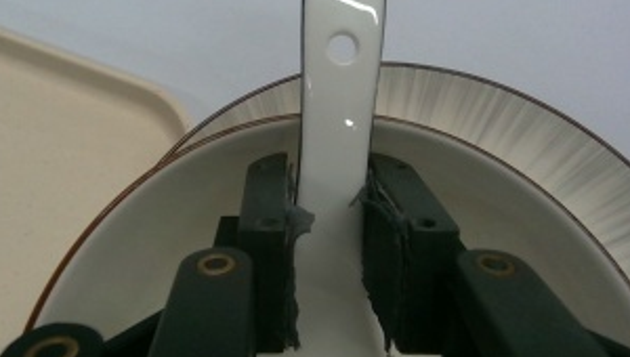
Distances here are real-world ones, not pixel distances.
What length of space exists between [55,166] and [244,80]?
8.1 centimetres

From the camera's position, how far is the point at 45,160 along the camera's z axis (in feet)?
0.540

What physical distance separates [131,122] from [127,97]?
0.011 m

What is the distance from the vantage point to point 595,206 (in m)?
0.153

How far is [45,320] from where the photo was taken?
0.259ft

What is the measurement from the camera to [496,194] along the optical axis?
10.2cm

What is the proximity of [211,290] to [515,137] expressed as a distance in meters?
0.129

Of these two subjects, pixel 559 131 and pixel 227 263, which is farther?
pixel 559 131

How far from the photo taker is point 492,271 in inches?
2.77

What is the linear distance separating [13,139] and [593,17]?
0.258 meters

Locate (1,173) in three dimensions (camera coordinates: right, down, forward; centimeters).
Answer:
(-11.7, -0.2, 16.2)

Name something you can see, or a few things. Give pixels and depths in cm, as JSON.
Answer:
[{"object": "spoon", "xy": [343, 72], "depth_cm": 8.8}, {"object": "shallow white bowl", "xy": [523, 154], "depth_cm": 15.9}]

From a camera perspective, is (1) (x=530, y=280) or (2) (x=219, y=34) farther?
(2) (x=219, y=34)

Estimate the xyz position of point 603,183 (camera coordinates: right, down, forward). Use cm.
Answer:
(9.2, 0.2, 15.1)

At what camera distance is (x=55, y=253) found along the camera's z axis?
15.2 cm

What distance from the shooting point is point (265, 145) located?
0.087m

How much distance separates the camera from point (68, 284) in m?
0.085

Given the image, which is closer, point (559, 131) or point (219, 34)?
point (559, 131)
